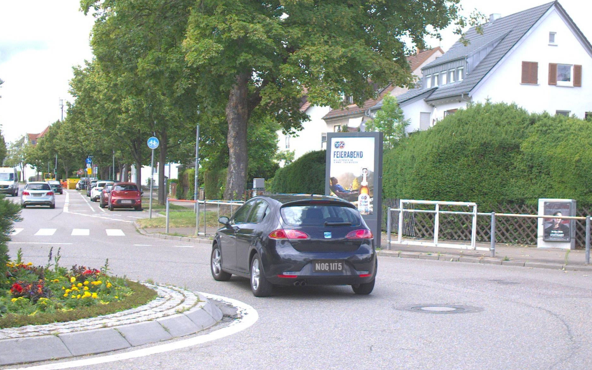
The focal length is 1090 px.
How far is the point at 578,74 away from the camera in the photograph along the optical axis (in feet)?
209

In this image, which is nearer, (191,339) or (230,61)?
(191,339)

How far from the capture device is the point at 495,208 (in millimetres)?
25973

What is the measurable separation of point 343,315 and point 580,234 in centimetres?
1244

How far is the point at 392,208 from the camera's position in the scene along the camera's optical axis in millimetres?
29569

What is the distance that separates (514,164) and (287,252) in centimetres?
1229

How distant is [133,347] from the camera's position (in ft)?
33.2

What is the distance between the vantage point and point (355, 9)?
35.3m

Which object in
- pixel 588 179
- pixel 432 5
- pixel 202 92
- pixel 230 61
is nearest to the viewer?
pixel 588 179

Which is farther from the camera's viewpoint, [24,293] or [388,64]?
[388,64]

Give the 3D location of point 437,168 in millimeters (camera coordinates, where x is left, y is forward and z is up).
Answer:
(-3439, 26641, 398)

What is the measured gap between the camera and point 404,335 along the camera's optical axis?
11.7 metres

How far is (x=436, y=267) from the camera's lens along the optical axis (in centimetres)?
2140

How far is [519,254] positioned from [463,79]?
145 ft

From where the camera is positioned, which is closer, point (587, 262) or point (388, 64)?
point (587, 262)

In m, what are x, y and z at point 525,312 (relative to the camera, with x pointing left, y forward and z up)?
(-2.96, 14.14, -1.63)

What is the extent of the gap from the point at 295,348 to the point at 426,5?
27.8 m

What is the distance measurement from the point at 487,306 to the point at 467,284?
3126mm

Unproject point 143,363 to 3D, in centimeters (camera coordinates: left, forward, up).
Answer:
(132, 950, -154)

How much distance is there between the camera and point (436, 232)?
88.7 feet

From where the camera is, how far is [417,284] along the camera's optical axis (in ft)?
58.8

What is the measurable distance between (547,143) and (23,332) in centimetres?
1769

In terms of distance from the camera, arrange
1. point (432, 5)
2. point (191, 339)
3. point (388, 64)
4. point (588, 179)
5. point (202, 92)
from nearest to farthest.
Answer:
point (191, 339) < point (588, 179) < point (388, 64) < point (432, 5) < point (202, 92)
